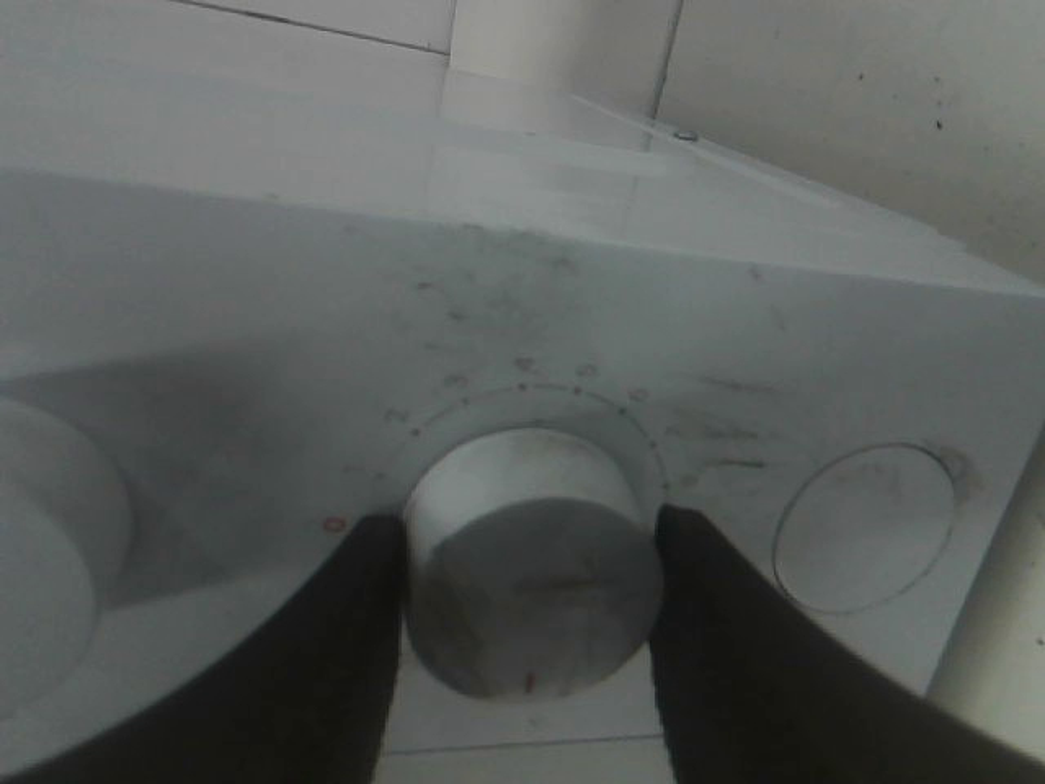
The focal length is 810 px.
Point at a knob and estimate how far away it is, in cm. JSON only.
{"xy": [533, 572], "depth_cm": 11.0}
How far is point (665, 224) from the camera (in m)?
0.132
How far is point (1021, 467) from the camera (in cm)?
14.8
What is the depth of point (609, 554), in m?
0.111
